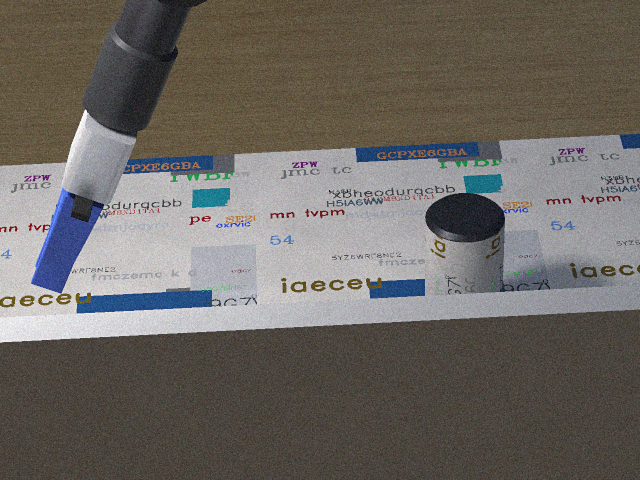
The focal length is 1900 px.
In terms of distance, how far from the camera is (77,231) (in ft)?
4.363

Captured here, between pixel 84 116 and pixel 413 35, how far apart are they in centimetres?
196.4

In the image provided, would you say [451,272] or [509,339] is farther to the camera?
[451,272]

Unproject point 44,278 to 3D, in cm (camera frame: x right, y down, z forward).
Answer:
(-19.8, 2.8, 136.8)

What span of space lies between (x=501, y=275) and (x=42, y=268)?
1.394 ft

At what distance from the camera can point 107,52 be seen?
4.164ft

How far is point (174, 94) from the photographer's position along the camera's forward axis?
3.117 m

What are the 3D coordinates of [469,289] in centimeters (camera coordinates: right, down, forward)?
(12.4, 4.1, 158.4)

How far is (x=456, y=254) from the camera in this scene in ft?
5.128

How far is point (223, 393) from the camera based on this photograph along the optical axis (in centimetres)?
100.6

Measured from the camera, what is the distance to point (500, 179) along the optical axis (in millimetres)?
1821

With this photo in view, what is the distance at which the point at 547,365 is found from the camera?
3.290 feet

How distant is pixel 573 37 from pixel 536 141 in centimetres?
138.6

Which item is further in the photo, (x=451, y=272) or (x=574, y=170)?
(x=574, y=170)

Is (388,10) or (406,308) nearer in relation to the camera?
(406,308)

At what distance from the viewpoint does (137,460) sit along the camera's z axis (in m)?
1.033

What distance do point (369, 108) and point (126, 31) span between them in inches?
71.69
